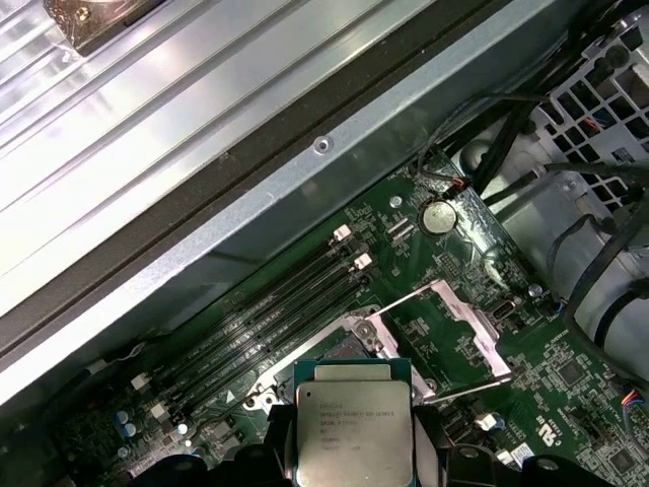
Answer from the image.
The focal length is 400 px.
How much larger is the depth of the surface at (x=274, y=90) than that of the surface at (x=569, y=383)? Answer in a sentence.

The surface at (x=274, y=90) is 45 mm farther back.

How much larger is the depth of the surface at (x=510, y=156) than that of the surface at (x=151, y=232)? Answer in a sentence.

The surface at (x=510, y=156) is 166 mm farther back.

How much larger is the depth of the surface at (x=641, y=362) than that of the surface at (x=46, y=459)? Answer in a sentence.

The surface at (x=641, y=362) is 45 mm farther back.

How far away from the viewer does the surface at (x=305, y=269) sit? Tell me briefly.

249 mm, roughly.

